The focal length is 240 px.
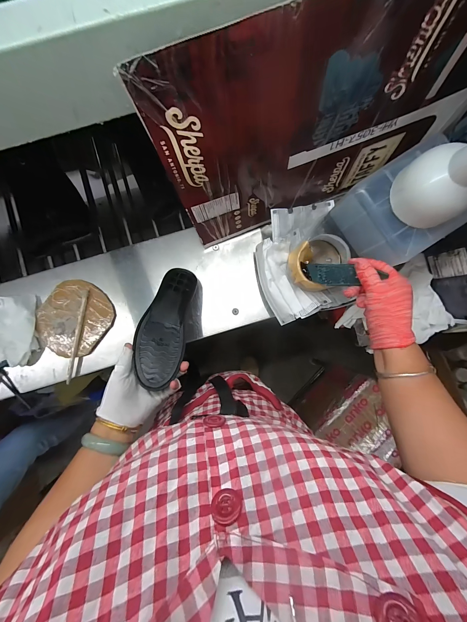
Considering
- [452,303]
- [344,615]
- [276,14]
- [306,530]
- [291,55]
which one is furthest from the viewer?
[452,303]

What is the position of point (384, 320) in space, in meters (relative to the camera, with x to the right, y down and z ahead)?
(0.206, 0.013, 0.326)

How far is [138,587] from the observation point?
150mm

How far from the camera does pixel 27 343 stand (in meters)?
0.493

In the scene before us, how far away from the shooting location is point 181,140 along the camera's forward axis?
11.07 inches

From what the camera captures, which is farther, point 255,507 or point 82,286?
point 82,286

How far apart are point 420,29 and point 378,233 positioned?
0.203m

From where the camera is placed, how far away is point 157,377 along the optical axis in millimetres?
373

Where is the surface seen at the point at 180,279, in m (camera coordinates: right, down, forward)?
(-0.103, -0.062, 0.468)

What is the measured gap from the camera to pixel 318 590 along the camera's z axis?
151 millimetres

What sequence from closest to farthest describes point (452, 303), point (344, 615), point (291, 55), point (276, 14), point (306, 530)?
1. point (344, 615)
2. point (306, 530)
3. point (276, 14)
4. point (291, 55)
5. point (452, 303)

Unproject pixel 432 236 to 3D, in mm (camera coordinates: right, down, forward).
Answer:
(276, -104, 333)

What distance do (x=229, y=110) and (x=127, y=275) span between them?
0.378 metres

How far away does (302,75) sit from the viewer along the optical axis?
9.88 inches

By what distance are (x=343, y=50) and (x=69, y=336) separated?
612mm

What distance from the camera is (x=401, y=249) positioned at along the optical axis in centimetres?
33.1

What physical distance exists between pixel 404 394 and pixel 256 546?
25.7 centimetres

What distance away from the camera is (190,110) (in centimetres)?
25.4

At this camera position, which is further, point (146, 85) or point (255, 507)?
point (146, 85)

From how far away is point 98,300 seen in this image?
0.510 meters

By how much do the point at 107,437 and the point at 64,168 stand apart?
0.599 meters

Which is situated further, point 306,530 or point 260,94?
point 260,94

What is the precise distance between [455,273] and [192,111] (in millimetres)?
494
